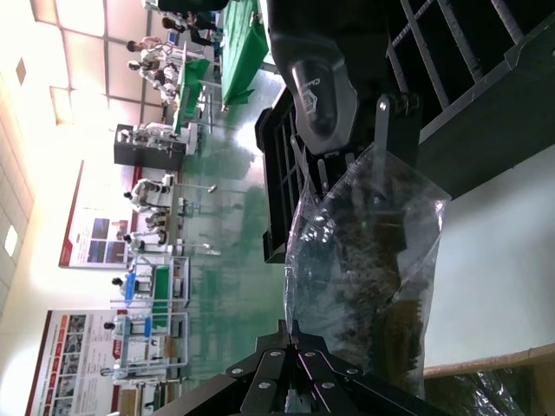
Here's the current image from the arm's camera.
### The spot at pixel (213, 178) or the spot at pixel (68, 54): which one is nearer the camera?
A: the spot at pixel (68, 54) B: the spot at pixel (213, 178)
B

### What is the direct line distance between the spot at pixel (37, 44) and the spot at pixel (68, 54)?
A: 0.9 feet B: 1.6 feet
B

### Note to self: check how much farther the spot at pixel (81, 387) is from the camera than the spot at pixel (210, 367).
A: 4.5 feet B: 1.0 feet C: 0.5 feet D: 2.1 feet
A

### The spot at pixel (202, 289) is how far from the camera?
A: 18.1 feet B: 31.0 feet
A

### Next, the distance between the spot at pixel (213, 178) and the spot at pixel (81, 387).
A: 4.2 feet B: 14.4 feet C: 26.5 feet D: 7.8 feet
B

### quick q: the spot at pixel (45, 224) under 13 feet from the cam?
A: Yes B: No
B

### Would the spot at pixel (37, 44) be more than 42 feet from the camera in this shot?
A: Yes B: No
B

